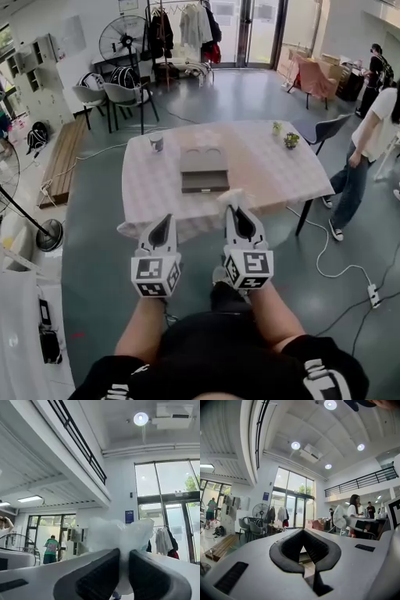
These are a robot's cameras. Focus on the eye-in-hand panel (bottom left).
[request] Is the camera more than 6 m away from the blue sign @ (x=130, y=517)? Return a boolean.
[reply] False
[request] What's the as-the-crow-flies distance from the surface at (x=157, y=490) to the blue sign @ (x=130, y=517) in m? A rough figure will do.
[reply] 1.5 m.
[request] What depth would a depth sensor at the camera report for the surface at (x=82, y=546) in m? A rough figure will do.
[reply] 3.3 m.
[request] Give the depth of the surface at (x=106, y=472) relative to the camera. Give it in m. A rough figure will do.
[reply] 4.7 m.
